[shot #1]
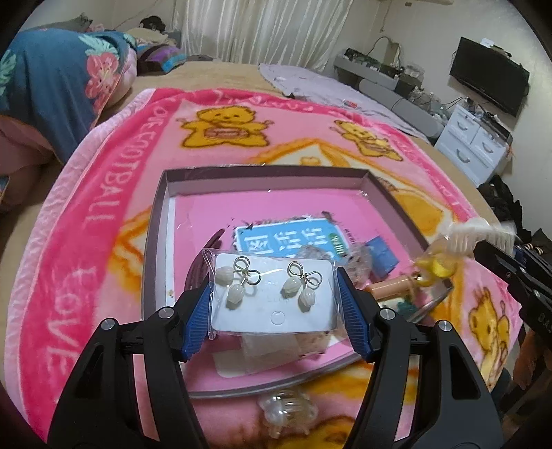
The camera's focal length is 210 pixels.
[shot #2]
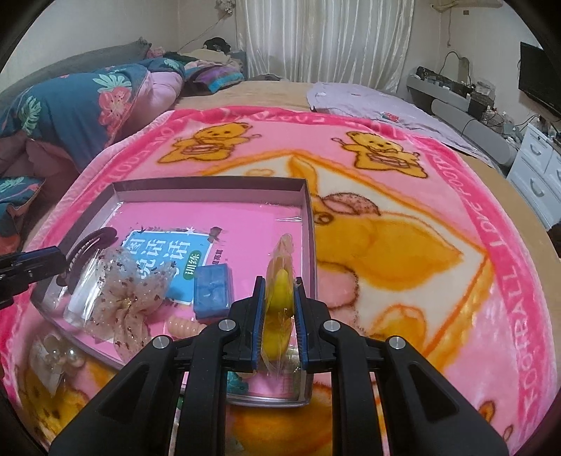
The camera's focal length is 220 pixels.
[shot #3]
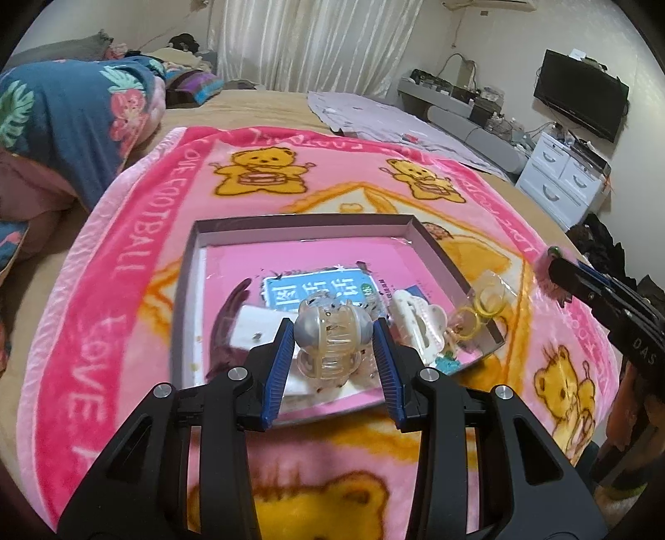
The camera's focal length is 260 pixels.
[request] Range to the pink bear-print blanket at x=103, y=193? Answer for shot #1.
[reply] 22.1cm
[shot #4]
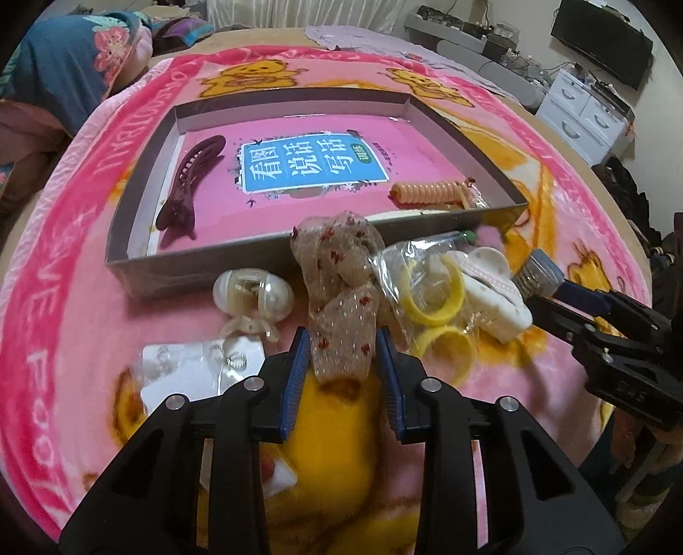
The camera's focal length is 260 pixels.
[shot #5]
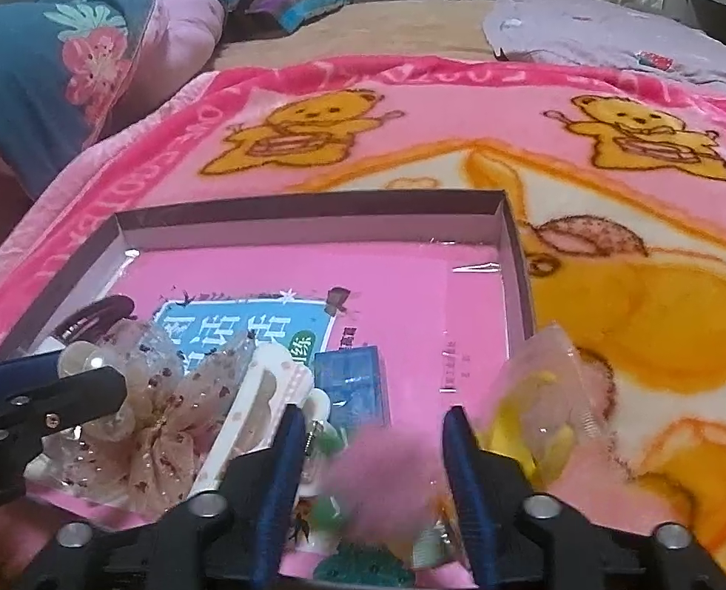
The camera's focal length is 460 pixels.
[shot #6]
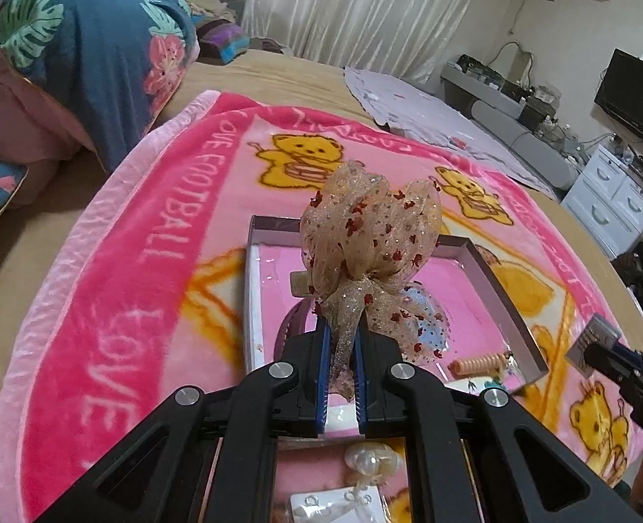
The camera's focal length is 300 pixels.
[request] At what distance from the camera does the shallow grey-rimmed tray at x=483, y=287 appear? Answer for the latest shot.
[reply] 36.2cm
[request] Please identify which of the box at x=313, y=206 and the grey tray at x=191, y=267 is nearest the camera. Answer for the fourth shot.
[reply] the grey tray
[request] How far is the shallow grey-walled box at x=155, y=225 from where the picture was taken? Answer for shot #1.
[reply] 17.6cm
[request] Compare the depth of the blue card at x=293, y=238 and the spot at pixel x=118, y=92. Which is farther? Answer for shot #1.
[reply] the spot at pixel x=118, y=92
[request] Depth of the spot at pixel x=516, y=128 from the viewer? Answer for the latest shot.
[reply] 167.1cm
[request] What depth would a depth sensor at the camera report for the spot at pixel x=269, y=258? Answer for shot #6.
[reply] 32.4cm
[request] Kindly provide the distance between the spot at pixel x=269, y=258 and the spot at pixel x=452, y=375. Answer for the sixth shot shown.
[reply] 22.8cm
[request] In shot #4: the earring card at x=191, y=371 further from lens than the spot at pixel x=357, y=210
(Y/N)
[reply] N
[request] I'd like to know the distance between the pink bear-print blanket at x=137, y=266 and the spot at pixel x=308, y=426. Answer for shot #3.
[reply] 26.1cm
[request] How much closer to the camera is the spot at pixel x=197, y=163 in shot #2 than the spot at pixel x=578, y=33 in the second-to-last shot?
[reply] 40.1cm
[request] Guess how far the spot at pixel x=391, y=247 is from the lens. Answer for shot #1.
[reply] 25.4cm
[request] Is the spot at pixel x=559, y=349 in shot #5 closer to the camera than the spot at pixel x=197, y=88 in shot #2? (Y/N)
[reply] Y
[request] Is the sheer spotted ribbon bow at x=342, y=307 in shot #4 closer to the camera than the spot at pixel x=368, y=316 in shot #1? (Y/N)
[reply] N
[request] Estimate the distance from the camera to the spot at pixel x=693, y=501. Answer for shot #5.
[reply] 14.2cm
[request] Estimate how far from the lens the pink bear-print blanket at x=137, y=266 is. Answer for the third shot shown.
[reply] 24.6cm
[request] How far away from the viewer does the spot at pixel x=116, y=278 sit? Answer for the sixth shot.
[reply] 25.0cm
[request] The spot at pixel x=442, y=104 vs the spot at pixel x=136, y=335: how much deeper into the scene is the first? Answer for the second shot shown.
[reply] 122.0cm
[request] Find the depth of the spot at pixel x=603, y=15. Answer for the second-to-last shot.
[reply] 101.0cm
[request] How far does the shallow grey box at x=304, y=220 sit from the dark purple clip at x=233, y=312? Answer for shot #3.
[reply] 15.9cm
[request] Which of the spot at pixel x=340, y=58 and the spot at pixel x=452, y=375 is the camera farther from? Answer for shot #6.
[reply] the spot at pixel x=340, y=58
